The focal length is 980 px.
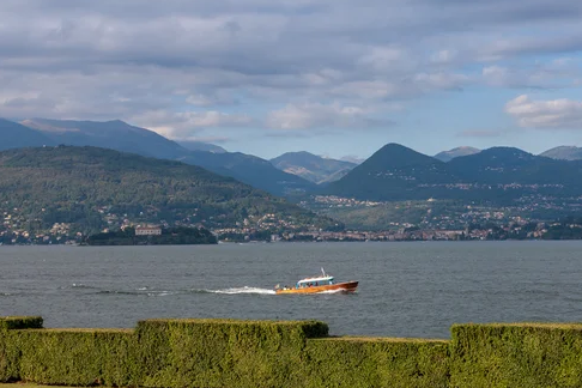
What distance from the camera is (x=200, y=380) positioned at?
22047mm

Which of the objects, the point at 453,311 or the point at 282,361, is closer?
the point at 282,361

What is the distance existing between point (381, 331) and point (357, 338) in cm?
3222

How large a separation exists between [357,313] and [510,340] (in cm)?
4717

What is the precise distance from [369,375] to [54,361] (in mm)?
7551

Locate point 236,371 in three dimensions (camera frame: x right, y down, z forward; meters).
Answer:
(-1.21, 3.94, 21.75)

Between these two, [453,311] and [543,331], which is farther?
[453,311]

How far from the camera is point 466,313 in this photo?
6348 cm

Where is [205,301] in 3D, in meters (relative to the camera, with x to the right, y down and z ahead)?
(-6.92, 8.67, 79.42)

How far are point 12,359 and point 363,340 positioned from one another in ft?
28.1

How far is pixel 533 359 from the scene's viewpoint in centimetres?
1971

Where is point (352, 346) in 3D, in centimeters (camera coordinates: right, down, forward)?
(132, 327, 2096)

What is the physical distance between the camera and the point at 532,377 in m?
19.6

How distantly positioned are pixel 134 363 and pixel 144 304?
5409 cm

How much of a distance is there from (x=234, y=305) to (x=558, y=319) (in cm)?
2583

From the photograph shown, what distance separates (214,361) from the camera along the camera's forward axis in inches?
865

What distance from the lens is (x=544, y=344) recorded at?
64.6 feet

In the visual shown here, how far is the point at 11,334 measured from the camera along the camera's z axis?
2343 cm

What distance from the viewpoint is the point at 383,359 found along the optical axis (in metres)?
20.6

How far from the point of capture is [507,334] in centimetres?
2001

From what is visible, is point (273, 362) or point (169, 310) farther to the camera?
point (169, 310)
